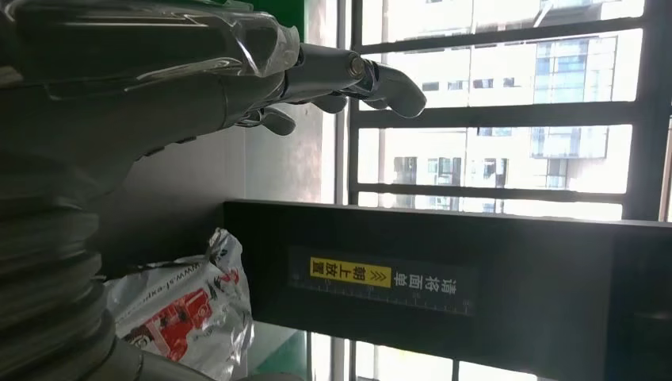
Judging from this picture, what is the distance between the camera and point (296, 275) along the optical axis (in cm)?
38.7

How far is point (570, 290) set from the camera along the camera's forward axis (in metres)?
0.29

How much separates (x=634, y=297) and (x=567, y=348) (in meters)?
0.07

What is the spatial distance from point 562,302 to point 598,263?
0.04 metres

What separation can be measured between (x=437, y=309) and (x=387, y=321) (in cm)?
5.2

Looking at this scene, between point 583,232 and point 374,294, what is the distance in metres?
0.20

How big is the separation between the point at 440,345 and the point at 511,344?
6.5 cm

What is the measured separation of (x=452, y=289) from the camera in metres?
0.33

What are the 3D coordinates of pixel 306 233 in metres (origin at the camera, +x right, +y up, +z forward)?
(-0.035, -0.045, 0.382)

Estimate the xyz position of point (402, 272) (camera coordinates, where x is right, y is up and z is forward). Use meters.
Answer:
(0.065, -0.080, 0.345)

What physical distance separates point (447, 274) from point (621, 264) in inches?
5.53

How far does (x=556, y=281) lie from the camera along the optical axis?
0.30 metres

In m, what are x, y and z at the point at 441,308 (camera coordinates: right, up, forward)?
(0.102, -0.112, 0.333)

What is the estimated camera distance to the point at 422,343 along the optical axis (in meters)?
0.34

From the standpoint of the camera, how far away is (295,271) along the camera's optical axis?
1.274 feet

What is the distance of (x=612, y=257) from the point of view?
0.928 ft

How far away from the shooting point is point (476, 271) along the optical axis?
1.050 ft

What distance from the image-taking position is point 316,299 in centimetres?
38.0
